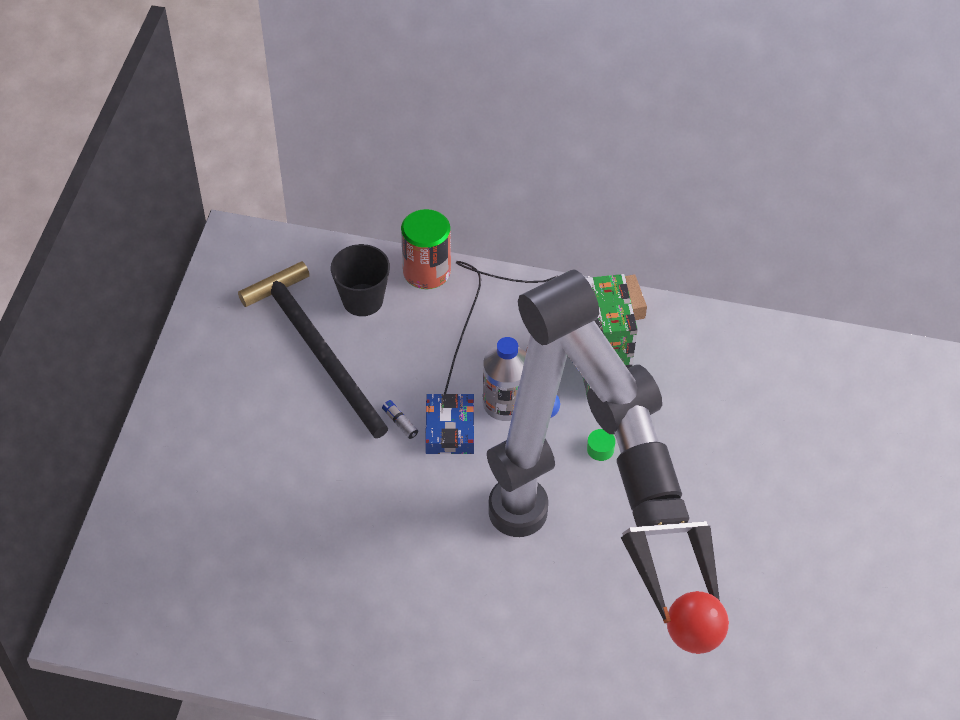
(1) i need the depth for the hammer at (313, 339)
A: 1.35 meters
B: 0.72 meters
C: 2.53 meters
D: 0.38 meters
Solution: C
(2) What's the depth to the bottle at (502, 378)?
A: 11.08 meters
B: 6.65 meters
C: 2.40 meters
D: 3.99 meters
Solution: C
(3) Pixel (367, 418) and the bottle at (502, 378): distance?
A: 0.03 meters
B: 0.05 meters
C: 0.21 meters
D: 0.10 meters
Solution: C
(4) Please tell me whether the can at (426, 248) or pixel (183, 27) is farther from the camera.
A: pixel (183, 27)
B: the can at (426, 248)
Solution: A
